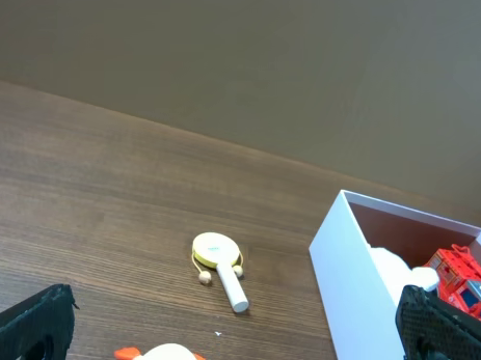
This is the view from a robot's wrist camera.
Scanning the camera image from right to left, does the red fire truck show up earlier than the gripper?
Answer:
Yes.
If the robot was trying to centre the box @ 359,332, did its aim overshoot to the right?
Answer:
No.
If the photo were mistakenly rotated 180 degrees and then flipped left-to-right, which side of centre would the red fire truck be on, right or left?
Answer:
Right.
